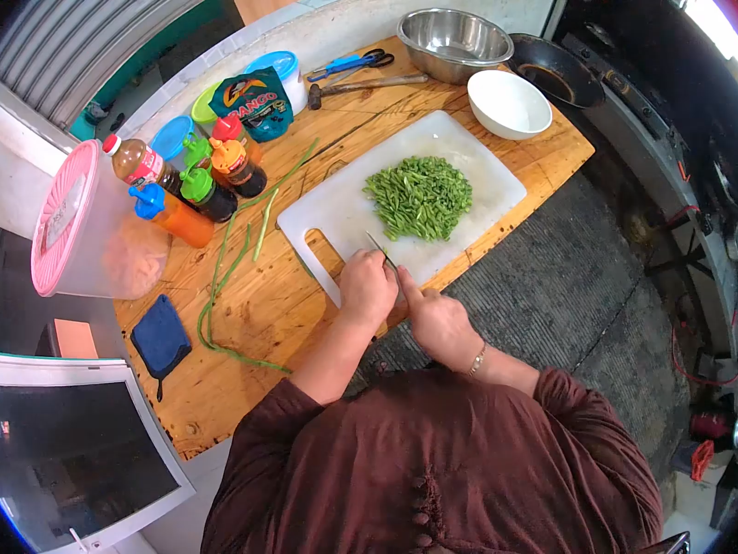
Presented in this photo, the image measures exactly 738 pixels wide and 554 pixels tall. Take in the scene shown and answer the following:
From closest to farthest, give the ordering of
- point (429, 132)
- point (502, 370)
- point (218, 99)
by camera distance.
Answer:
1. point (502, 370)
2. point (218, 99)
3. point (429, 132)

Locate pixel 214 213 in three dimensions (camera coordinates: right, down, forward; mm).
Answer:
(-300, -121, 482)

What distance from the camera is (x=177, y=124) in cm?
42.0

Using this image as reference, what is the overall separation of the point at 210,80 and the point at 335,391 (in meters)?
0.636

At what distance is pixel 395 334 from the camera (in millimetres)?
519

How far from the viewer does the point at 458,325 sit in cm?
36.0

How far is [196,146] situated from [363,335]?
432 millimetres

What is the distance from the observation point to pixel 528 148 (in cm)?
47.8

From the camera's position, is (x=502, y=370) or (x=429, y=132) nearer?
(x=502, y=370)

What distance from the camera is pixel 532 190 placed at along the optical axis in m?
0.457

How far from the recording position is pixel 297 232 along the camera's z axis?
1.567 feet

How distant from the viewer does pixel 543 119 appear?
403 millimetres

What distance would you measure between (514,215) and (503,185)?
5.9 cm

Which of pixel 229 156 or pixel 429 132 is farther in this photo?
pixel 429 132

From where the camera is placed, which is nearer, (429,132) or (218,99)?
(218,99)

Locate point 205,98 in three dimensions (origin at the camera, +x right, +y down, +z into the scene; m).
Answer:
(-0.336, -0.363, 0.422)

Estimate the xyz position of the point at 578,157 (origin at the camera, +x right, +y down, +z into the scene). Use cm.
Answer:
(47.0, -26.5, 46.6)

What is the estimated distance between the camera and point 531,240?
1258 millimetres

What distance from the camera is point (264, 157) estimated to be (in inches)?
20.53

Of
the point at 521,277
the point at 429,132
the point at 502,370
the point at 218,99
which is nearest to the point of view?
the point at 502,370

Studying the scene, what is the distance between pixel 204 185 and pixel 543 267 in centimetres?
142.0

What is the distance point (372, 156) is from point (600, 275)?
1494 millimetres

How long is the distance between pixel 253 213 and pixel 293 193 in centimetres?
8.6
